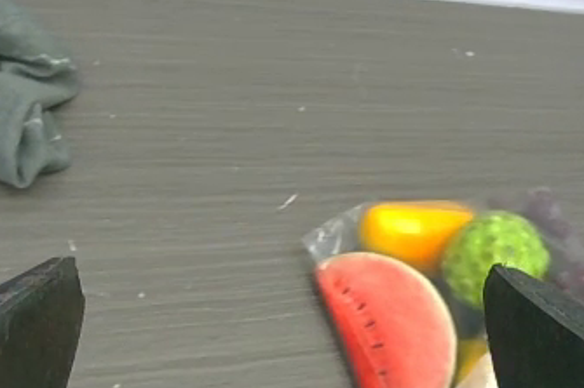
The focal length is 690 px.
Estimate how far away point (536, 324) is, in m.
0.117
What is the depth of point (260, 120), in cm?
65.7
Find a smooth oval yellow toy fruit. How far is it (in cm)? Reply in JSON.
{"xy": [408, 230], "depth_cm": 53.0}
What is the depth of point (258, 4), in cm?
77.6
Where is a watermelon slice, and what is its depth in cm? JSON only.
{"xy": [389, 315], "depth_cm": 49.6}
